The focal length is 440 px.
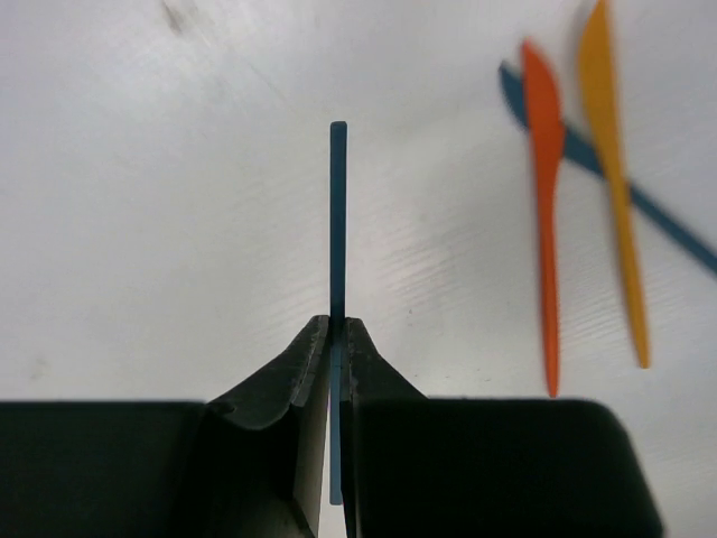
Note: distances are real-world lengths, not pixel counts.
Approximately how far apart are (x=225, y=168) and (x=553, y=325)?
0.666ft

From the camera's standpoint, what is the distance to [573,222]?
0.744ft

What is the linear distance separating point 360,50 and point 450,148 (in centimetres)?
6.2

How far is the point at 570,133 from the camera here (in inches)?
8.21

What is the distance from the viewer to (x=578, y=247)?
0.232 metres

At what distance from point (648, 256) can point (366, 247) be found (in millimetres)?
151

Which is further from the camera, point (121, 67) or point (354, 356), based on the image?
point (121, 67)

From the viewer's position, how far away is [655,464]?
11.52 inches

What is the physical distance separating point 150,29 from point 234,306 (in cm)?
14.7

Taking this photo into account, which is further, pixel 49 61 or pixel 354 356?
pixel 49 61

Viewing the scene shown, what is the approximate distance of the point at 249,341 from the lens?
0.271 metres

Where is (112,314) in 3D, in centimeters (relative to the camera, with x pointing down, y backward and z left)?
(2.4, -26.9, 14.9)

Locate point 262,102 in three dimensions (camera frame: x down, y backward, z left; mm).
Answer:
(-84, -212, 44)

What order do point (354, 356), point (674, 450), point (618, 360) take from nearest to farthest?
point (354, 356) → point (618, 360) → point (674, 450)

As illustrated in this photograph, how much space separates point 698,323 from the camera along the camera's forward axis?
247 millimetres

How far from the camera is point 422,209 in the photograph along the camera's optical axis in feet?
0.751

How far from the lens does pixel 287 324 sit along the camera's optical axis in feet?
0.865
